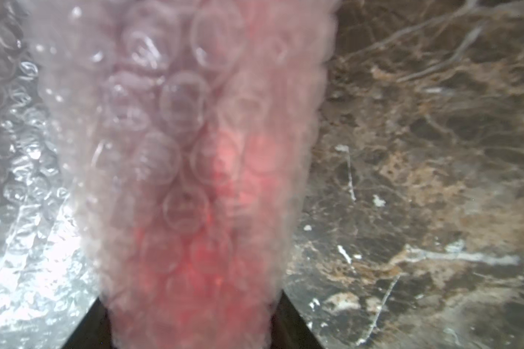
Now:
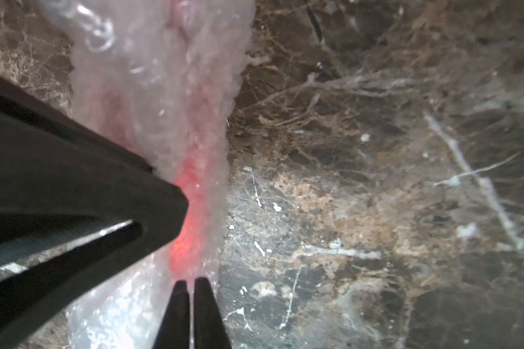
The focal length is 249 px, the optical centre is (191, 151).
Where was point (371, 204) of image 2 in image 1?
[523, 194]
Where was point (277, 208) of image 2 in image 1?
[378, 202]
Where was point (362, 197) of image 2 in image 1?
[511, 185]
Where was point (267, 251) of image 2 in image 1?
[354, 257]
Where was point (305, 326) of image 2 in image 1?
[391, 342]
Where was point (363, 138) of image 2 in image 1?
out of view
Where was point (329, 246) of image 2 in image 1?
[445, 249]
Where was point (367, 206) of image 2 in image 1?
[516, 198]
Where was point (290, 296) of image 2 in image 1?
[378, 309]
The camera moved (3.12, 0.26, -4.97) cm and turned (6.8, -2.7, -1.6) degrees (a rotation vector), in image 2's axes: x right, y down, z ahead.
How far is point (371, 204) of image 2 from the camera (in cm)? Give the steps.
Same point in image 1: (523, 194)
Lens distortion: small
With the camera's turn undone = (523, 194) rotated by (-6.8, 2.7, 1.6) degrees = (568, 240)
Shift in x = 568 - 371 = 197 px
Pixels from centre = 568 - 191 = 377 px
Depth = (focal length * move right - pixels from centre * move ahead) / shift = (249 * 3.12 - 377 * (-4.97)) / 197 = (776.88 - (-1873.69)) / 197 = 2650.57 / 197 = 13.5 cm
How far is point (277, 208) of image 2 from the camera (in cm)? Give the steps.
Same point in image 1: (378, 202)
Lens distortion: small
With the camera's turn undone = (378, 202) rotated by (-6.8, 2.7, 1.6) degrees = (402, 242)
Shift in x = 402 - 277 = 125 px
Pixels from centre = 402 - 191 = 211 px
Depth = (focal length * move right - pixels from centre * move ahead) / shift = (249 * 3.12 - 211 * (-4.97)) / 125 = (776.88 - (-1048.67)) / 125 = 1825.55 / 125 = 14.6 cm
